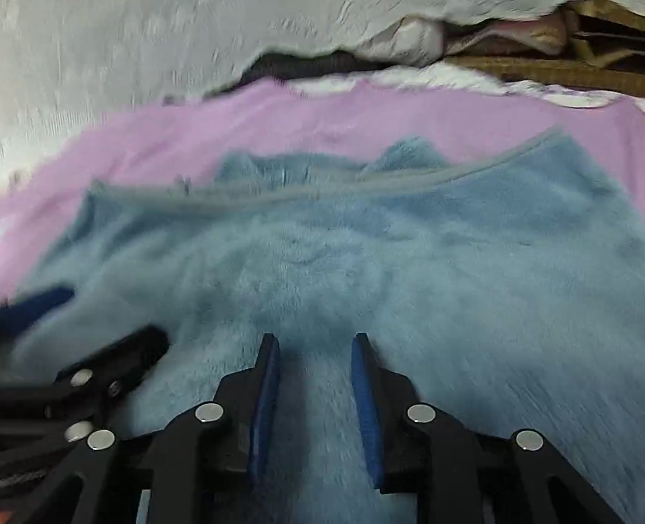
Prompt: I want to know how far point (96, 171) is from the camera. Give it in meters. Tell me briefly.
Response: That's 0.361 m.

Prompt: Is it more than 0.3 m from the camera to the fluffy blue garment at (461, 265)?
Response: No.

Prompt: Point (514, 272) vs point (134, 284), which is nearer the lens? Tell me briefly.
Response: Point (514, 272), it seems.

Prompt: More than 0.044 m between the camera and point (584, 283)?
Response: Yes.

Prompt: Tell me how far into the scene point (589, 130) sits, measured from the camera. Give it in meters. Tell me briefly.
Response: 0.188 m.

